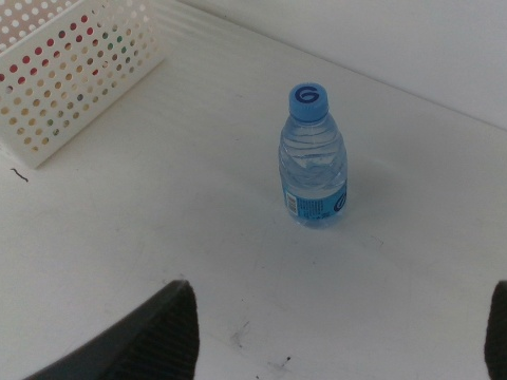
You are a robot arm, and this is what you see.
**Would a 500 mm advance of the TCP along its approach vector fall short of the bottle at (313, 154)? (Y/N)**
N

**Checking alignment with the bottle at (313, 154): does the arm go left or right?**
Left, I think.

